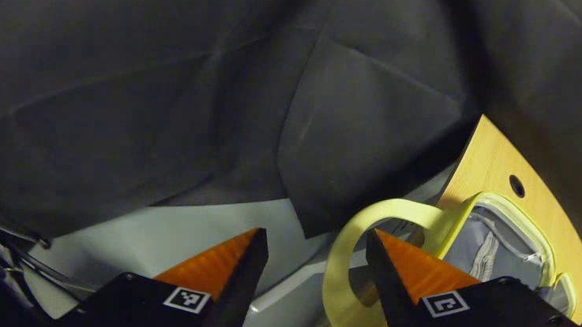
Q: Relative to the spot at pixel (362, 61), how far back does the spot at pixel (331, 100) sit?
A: around 9.4 centimetres
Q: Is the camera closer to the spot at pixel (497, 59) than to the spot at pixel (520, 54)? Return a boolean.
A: false
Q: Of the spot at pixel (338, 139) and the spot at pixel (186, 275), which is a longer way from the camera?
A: the spot at pixel (338, 139)
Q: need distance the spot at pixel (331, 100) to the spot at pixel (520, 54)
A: around 45.0 centimetres
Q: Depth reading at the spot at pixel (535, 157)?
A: around 38.8 centimetres
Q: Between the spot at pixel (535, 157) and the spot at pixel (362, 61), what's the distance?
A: around 50.6 centimetres
